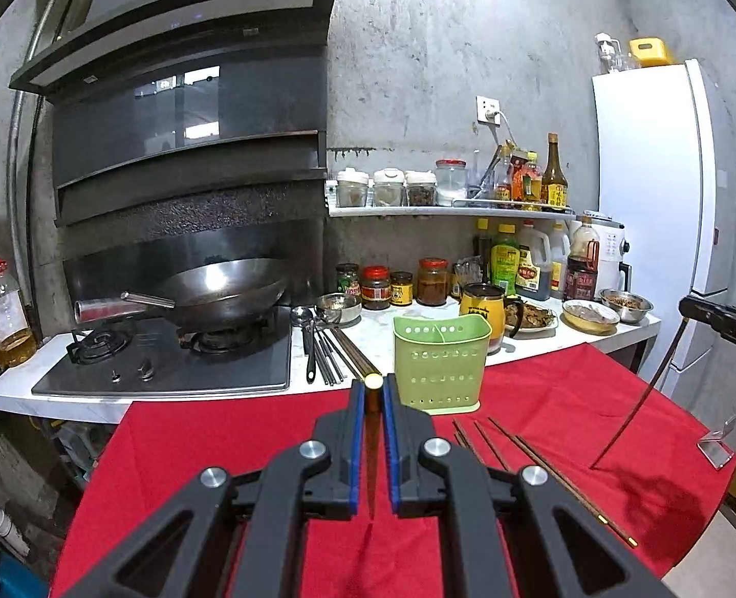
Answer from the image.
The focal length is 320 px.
Prompt: the depth at the spot at (524, 334) in millimetres? Digits only.
Response: 706

Prompt: Depth check: which is nearer the camera, the red cloth at (217, 439) or the spot at (435, 305)?
Response: red cloth at (217, 439)

Prompt: How far is the green perforated utensil holder at (440, 362) from me, looking through this camera in millimetres? Digits only.
Response: 419

Prompt: Work out which of the spot at (537, 421) and the spot at (501, 383) is closer to the camera.
Response: spot at (537, 421)

Prompt: How far does the camera sit from the spot at (613, 390) in millimetres? Digits only.
Response: 441

Prompt: How much distance separates the camera from the spot at (178, 173) in millimetres? Digits only.
Response: 691

Prompt: is the spot at (407, 233) closer than 700 mm to the camera
Response: No

